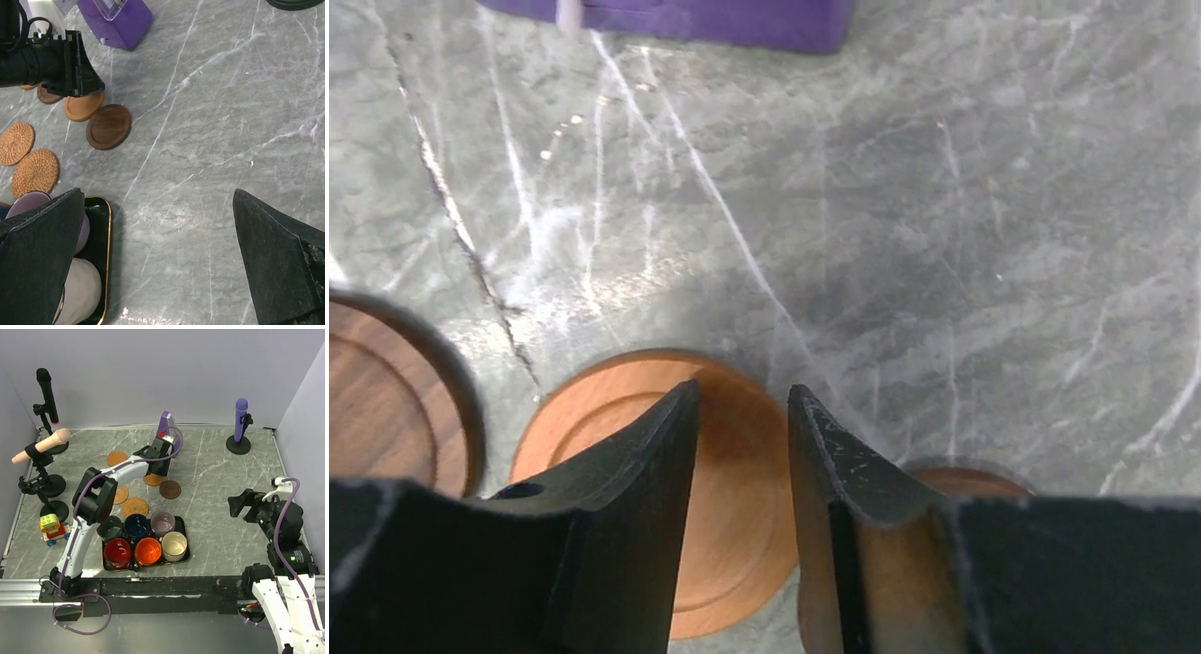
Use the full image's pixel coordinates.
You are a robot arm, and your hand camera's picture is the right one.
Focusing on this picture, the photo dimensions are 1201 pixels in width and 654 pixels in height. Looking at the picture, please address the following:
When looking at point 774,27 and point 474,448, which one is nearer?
point 774,27

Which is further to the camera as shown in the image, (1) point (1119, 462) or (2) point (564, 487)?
(1) point (1119, 462)

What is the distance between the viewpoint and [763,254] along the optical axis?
0.155 m

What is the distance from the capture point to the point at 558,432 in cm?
15.3

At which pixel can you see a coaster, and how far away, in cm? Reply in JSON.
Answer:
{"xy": [738, 512], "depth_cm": 15.8}

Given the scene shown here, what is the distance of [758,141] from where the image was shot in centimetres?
15.0

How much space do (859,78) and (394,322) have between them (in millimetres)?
150

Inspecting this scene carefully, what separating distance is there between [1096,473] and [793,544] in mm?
98

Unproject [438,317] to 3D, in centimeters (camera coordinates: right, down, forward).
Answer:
(-9.5, -0.4, 15.5)

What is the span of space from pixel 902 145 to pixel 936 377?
69mm

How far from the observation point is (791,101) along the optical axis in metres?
0.148

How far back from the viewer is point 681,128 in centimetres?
14.9

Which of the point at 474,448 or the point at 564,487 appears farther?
the point at 474,448

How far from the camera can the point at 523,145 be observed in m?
0.148

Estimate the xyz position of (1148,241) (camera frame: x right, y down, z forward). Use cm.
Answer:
(11.4, -2.6, 15.7)

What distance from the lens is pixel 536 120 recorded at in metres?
0.148

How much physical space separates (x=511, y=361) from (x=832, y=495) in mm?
120

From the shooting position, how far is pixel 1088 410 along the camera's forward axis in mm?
164
